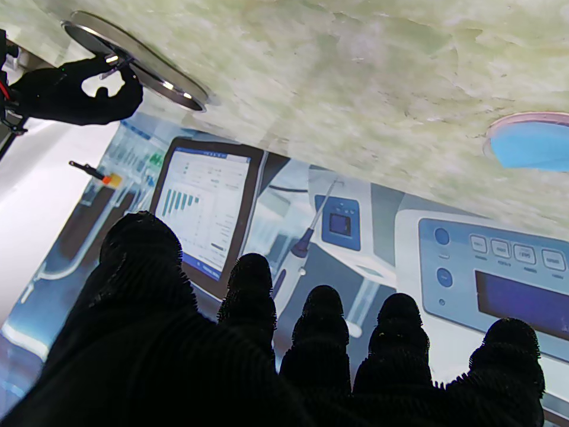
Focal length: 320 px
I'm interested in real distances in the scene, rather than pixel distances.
Straight-line distance, the spot at 94,25 to the spot at 543,313: 69.4 centimetres.
The spot at 556,360 and the spot at 447,233 sit about 23.1 centimetres from each other.
From the viewpoint of this photo, the spot at 22,194 is 131.4 centimetres away.
Going straight from the spot at 305,91 to the spot at 22,194 covers 141.6 centimetres.
